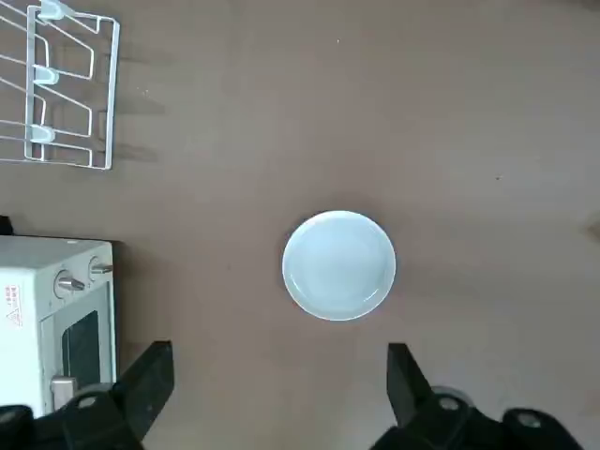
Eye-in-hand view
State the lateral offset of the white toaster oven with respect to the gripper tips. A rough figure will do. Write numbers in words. Left thirty centimetres
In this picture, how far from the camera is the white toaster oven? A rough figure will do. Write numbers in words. Forty-five centimetres
